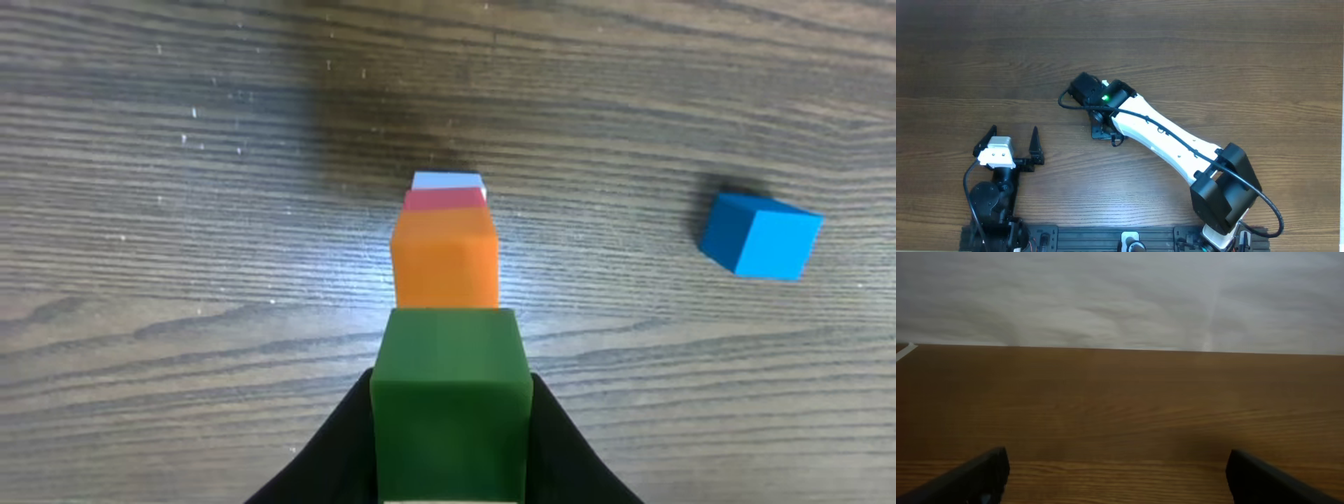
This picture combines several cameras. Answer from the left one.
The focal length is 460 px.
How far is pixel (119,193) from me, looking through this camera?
18.1 cm
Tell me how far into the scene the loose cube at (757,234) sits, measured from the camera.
16.6 cm
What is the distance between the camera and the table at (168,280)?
19.5 cm
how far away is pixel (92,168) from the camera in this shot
17.7 cm
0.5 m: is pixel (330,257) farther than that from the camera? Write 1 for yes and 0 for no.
0
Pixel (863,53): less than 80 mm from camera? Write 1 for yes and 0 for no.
0
